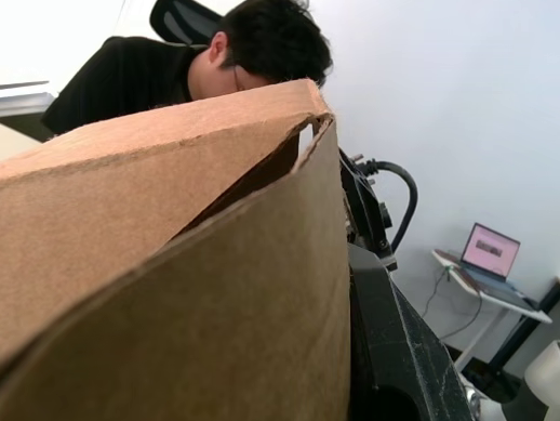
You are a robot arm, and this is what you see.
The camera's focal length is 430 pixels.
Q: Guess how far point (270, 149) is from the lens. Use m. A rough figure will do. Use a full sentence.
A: The estimated depth of point (270, 149) from the camera is 0.06m.
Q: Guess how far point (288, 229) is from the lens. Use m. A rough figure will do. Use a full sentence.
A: The estimated depth of point (288, 229) from the camera is 0.06m.
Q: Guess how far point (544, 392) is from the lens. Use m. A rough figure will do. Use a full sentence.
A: The estimated depth of point (544, 392) from the camera is 0.31m.
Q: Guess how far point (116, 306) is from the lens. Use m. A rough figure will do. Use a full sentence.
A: The estimated depth of point (116, 306) from the camera is 0.04m.
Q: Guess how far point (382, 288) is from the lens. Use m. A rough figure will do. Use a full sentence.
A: The estimated depth of point (382, 288) from the camera is 0.07m.
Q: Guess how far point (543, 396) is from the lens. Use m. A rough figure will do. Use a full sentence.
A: The estimated depth of point (543, 396) from the camera is 0.31m.
